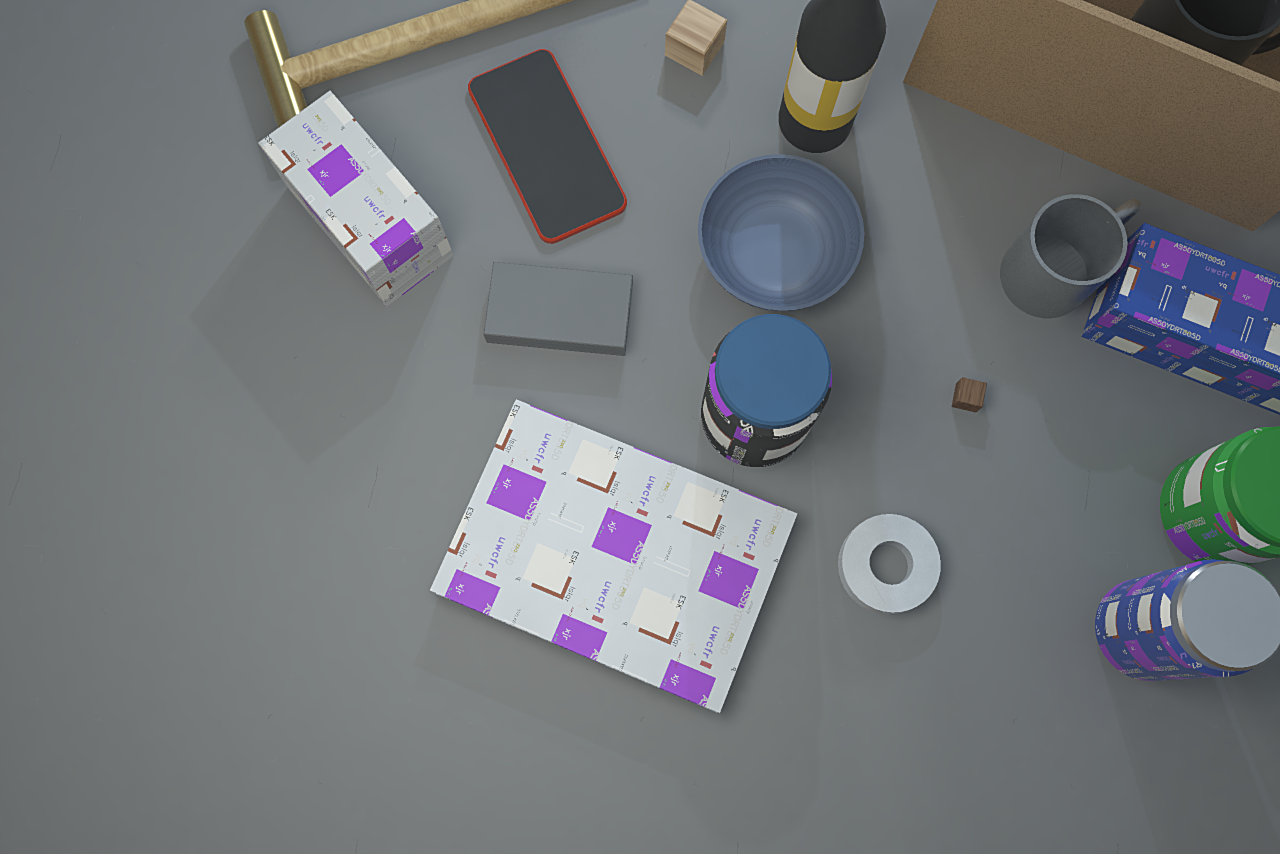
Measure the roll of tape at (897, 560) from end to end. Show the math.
True span ≈ 7.4 cm
Endpoints: (843, 583), (935, 544)
Span in the image = √((935 - 843)² + (583 - 544)²) = 100 px
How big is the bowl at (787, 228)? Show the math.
True span ≈ 12.4 cm
Endpoints: (708, 268), (853, 196)
Span in the image = √((853 - 708)² + (268 - 196)²) = 162 px
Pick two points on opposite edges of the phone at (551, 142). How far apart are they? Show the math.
True span ≈ 7.4 cm
Endpoints: (505, 166), (588, 124)
Span in the image = √((588 - 505)² + (166 - 124)²) = 93 px
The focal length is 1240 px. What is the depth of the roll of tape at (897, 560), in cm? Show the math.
Distance = focal length · true span / span in the image = 1240 · 7.4 / 100 = 91.8 cm
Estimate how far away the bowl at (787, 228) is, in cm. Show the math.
Distance = focal length · true span / span in the image = 1240 · 12.4 / 162 = 94.9 cm
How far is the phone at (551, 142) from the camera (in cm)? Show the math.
Distance = focal length · true span / span in the image = 1240 · 7.4 / 93 = 98.7 cm
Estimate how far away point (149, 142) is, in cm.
99.0
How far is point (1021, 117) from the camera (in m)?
0.97
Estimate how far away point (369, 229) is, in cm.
88.9
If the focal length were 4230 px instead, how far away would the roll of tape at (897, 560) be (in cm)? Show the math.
Distance = focal length · true span / span in the image = 4230 · 7.4 / 100 = 313.0 cm
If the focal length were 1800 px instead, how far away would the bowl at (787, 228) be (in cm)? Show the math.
Distance = focal length · true span / span in the image = 1800 · 12.4 / 162 = 137.8 cm
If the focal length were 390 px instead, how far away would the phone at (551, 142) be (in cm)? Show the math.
Distance = focal length · true span / span in the image = 390 · 7.4 / 93 = 31.0 cm
